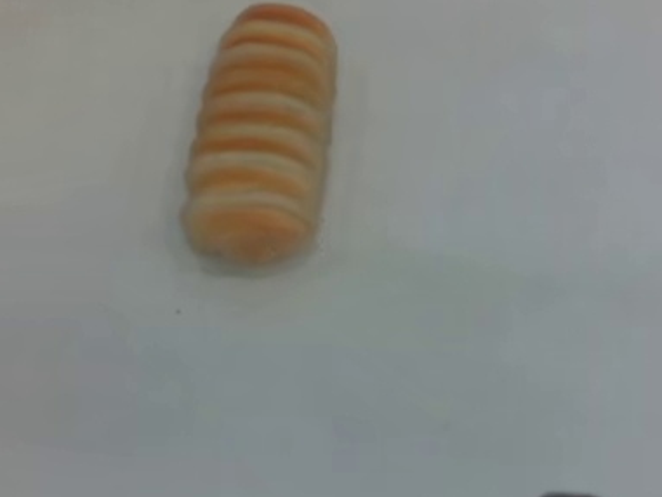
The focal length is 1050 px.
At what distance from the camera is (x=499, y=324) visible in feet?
1.595

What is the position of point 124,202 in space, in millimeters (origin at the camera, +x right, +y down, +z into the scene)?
(-99, -22, 508)

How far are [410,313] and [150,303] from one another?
119mm

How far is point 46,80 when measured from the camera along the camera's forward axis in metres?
0.545

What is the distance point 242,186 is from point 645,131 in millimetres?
223

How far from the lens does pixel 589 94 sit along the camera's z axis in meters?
0.568

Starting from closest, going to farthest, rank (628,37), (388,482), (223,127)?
(388,482) < (223,127) < (628,37)

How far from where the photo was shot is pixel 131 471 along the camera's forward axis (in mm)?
433

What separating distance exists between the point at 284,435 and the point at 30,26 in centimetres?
26.6

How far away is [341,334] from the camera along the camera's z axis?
477mm

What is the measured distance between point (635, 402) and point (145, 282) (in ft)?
0.745

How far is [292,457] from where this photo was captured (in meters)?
0.442

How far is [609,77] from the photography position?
57.5cm

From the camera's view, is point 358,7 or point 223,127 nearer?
point 223,127

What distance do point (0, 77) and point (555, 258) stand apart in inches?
11.48

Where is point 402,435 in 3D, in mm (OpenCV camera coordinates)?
(31, 81, 451)

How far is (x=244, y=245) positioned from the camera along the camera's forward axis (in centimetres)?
46.8

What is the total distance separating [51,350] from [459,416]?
0.181 meters

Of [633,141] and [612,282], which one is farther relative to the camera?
[633,141]

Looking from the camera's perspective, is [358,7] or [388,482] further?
[358,7]

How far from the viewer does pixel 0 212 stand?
1.637ft

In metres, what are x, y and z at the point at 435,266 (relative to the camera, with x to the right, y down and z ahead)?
(0.049, 0.009, 0.501)

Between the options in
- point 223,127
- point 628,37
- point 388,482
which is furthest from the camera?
point 628,37
